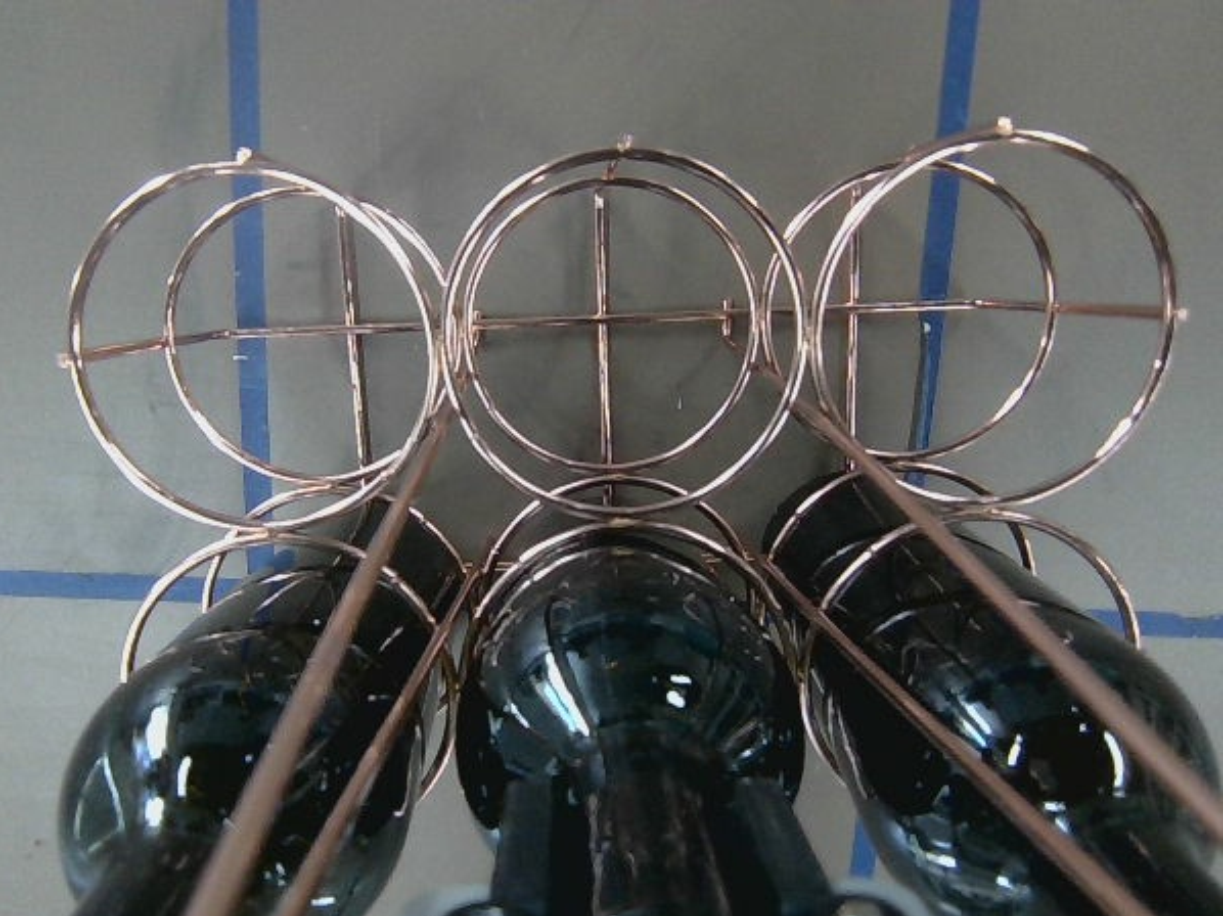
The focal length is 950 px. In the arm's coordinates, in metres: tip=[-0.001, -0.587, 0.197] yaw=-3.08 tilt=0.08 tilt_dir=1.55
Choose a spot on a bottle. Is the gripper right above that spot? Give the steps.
Bottle: at (907, 608)
Where the gripper would land: (610, 559)
Offset right in the image: about 0.067 m
Offset up in the image: about 0.017 m (as if seen from straight overhead; perspective puts the point's pixel below the landing spot)
Image right, in the arm's axes = (cos(yaw), sin(yaw)) = (cos(-3.08), sin(-3.08)) = (-0.998, -0.062)
Image up, in the arm's axes = (-sin(yaw), cos(yaw)) = (0.062, -0.998)
Move = offset right * image right + offset up * image up = 0.067 * (-0.998, -0.062) + 0.017 * (0.062, -0.998) = (-0.066, -0.021) m
Target = tip + move = (-0.001, -0.587) + (-0.066, -0.021) = (-0.067, -0.608) m
Length of the move = sqrt((-0.066)^2 + (-0.021)^2) = 0.069 m
Lined up (within 0.02 m)? 0.069 >= 0.02, so no
